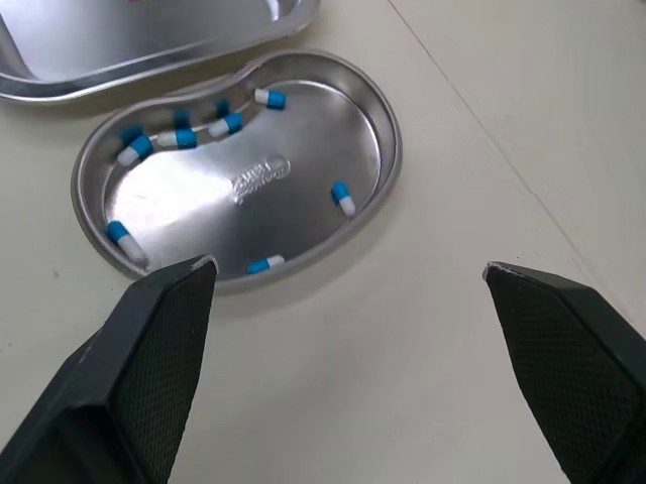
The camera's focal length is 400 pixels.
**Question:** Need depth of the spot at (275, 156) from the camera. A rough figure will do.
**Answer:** 23 cm.

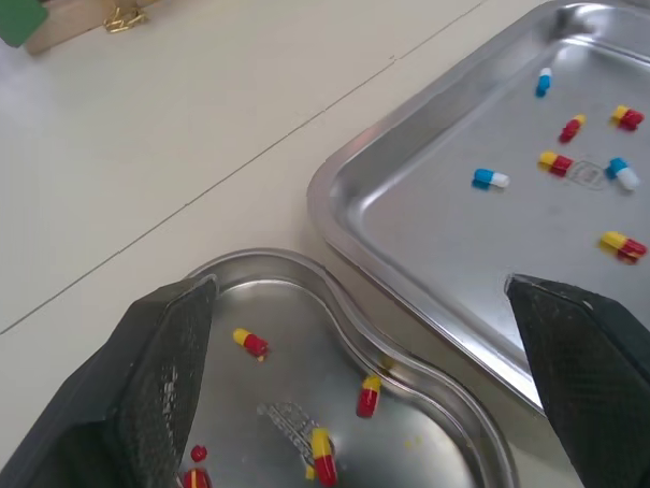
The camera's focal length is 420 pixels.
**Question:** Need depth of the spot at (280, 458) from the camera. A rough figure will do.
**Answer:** 18 cm.

